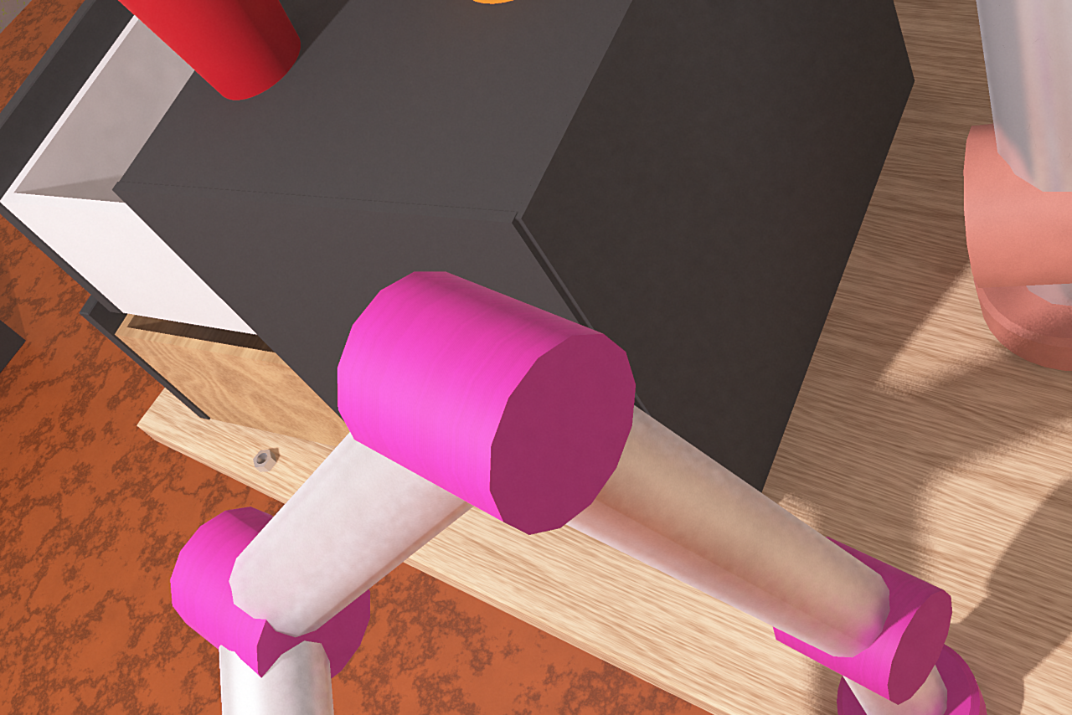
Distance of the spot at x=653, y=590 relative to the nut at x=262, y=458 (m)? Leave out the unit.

0.379

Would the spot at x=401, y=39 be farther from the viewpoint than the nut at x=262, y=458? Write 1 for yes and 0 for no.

0

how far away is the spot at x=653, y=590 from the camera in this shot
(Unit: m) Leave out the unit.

0.844

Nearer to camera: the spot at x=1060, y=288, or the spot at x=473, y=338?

spot at x=473, y=338

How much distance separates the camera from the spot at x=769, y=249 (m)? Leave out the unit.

0.813

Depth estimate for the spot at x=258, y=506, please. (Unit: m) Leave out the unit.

2.168

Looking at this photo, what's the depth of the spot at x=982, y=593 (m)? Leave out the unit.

0.753

